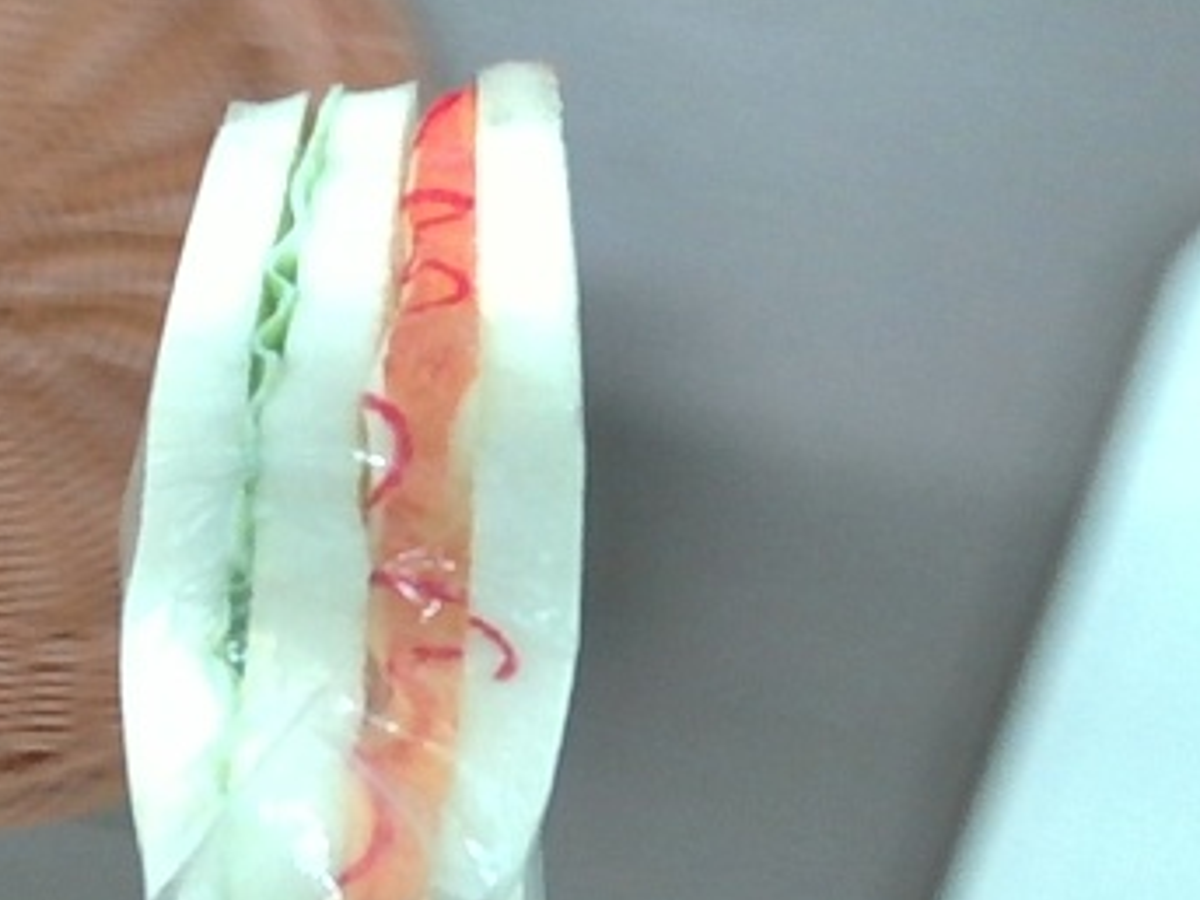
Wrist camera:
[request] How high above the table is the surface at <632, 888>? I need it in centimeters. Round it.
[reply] 0
